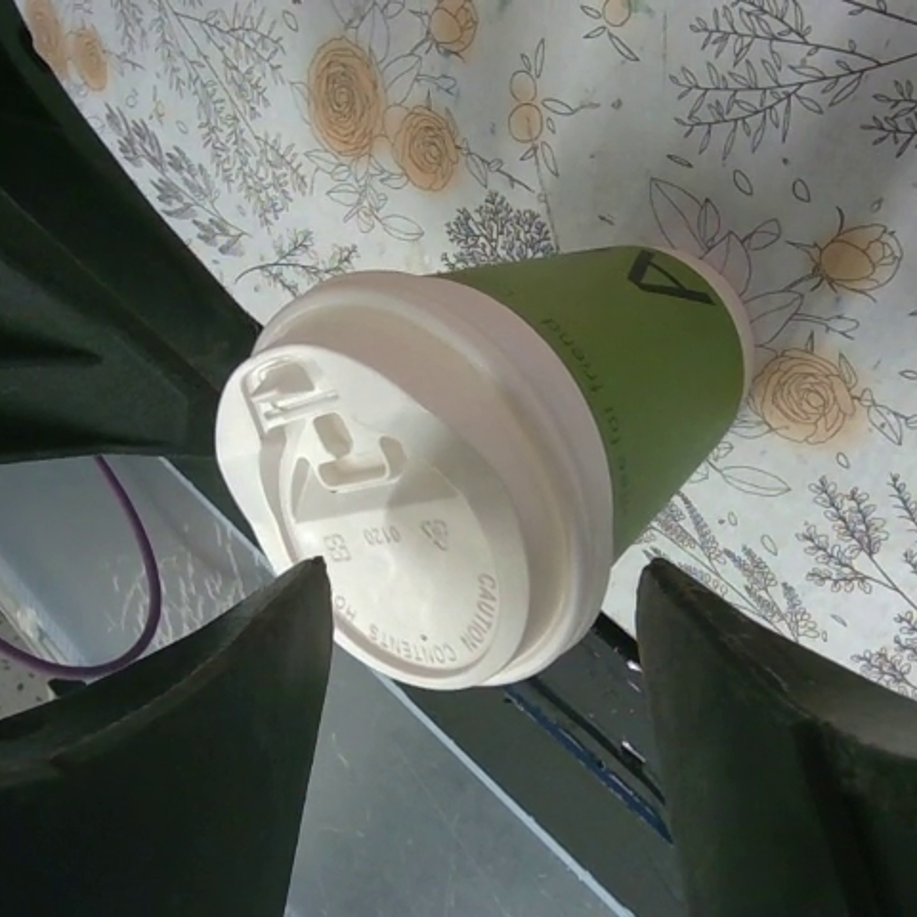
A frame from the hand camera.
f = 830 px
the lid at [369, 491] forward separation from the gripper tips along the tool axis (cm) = 1.2
